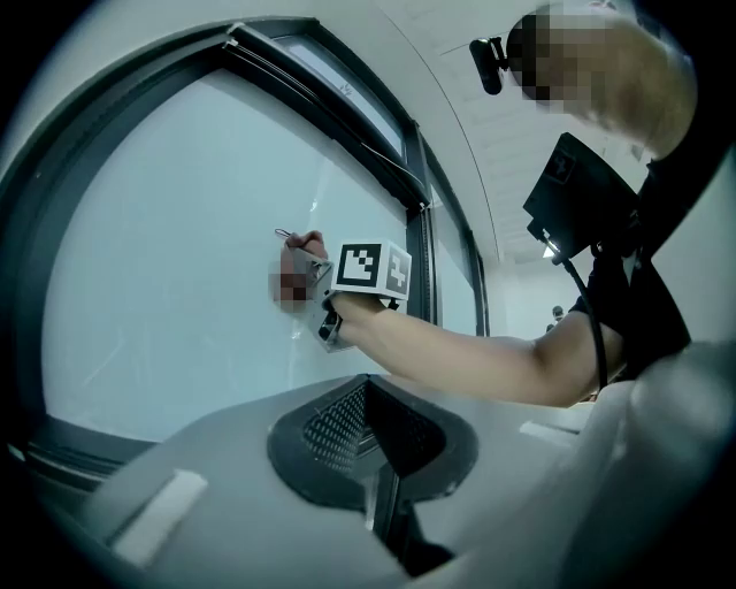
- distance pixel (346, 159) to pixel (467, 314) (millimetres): 1503
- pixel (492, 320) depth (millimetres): 2589
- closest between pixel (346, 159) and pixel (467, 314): pixel (346, 159)
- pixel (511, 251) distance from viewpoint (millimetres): 2677
